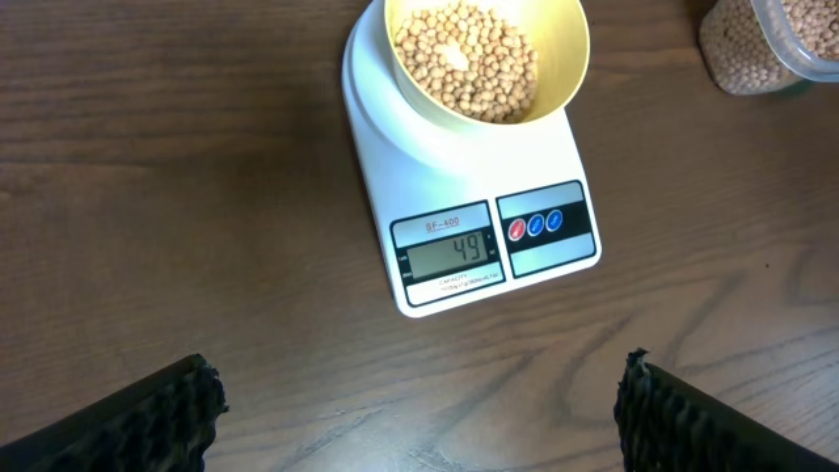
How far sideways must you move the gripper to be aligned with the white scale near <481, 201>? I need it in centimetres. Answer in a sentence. To be in line with the white scale near <481, 201>, the fingertips should slide 3.8 cm to the right.
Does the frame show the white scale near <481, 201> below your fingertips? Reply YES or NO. NO.
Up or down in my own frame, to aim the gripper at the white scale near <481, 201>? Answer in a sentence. In the tool frame, the vertical direction toward the white scale near <481, 201> is down.
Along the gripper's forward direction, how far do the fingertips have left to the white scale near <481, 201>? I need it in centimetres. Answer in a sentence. Counting only the direction the gripper points, the white scale near <481, 201> is ahead of the jaw tips by 18.9 cm.
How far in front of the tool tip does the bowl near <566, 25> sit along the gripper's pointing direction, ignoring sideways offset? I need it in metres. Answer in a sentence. To be level with the bowl near <566, 25>, the gripper must still advance 0.213 m.
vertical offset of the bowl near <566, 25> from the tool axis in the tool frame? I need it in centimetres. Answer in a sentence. The up/down offset of the bowl near <566, 25> from the tool axis, in the gripper frame, is 7.4 cm up.
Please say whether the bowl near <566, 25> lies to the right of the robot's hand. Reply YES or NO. YES.
